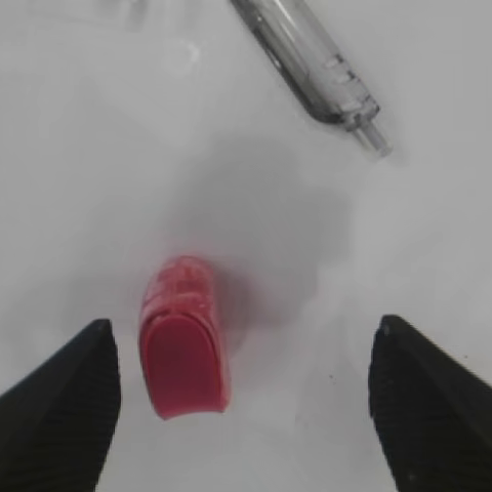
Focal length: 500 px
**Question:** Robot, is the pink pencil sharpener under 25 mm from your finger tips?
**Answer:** yes

